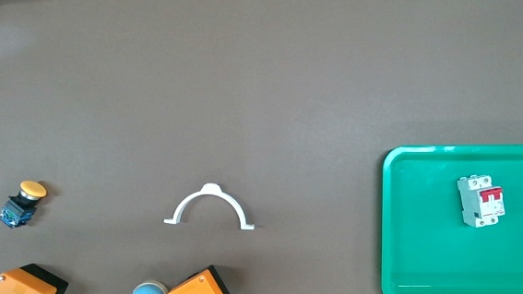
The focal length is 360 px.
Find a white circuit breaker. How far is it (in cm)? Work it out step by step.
Position in the image: (483, 206)
Edges: (478, 176), (486, 225)
Size in pixels = sqrt((486 - 478)^2 + (225 - 176)^2) = 50 px
True size ≈ 7.7 cm
Distance from the camera = focal length * true size / size in pixels = 360 * 7.7 / 50 = 55.4 cm
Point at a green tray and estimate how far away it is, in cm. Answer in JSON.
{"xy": [522, 260], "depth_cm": 60.0}
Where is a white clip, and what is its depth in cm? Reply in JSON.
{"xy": [210, 188], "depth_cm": 59.7}
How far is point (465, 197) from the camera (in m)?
0.574
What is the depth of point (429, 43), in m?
0.581
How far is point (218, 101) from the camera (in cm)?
59.9
